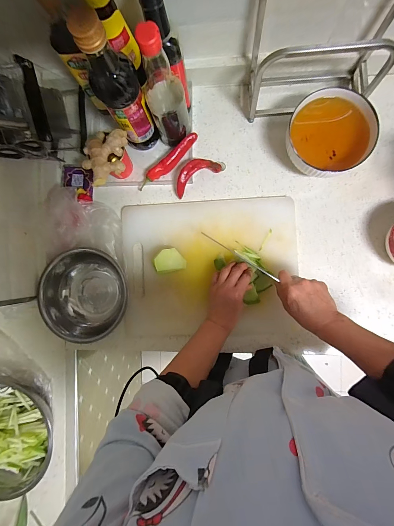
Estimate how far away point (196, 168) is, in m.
0.53
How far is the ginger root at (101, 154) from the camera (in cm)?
48.1
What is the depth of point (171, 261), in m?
0.51
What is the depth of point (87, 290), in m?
0.51
